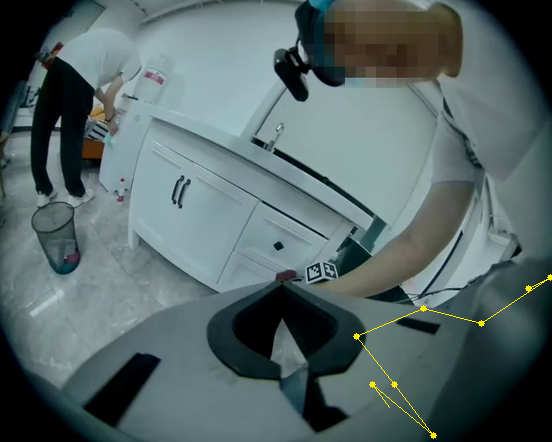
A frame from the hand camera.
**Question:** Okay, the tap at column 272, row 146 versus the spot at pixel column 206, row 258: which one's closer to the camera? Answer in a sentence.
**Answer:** In this photo, of the tap at column 272, row 146 and the spot at pixel column 206, row 258, the one closer to the camera is the spot at pixel column 206, row 258.

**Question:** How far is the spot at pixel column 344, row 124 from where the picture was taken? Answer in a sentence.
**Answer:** The spot at pixel column 344, row 124 sits 89.6 cm from the camera.

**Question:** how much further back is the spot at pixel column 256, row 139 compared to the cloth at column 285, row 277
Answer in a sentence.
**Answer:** The difference in camera distance, the spot at pixel column 256, row 139 minus the cloth at column 285, row 277, is 50.2 cm.

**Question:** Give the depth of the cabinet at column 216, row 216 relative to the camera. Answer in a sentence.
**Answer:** In camera coordinates, the cabinet at column 216, row 216 has a depth of 45.5 cm.

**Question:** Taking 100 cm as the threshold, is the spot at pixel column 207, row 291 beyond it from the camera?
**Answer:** No

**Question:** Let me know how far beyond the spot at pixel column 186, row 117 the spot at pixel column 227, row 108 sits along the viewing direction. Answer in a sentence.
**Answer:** Relative to the spot at pixel column 186, row 117, the spot at pixel column 227, row 108 is further back by 43.0 cm.

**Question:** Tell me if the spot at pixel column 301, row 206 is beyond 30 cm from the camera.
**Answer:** Yes

